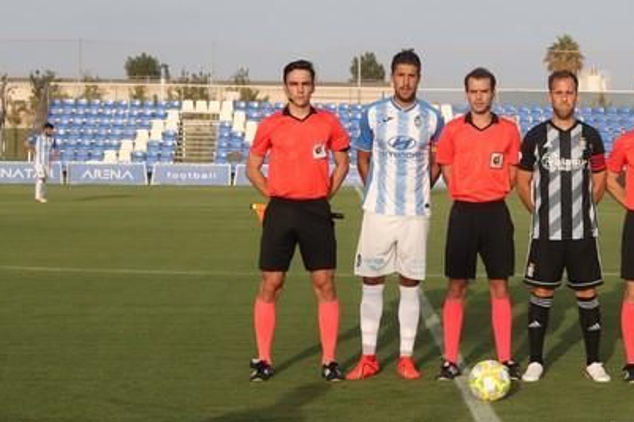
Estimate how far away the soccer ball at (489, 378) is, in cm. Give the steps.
Edges: (467, 381), (511, 381)
Physical span ~ 27.5 cm
Span in pixels = 511 - 467 = 44 px
Focal length ~ 1270 px
Distance from the camera = focal length * physical span / span in pixels = 1270 * 27.5 / 44 = 793.8 cm
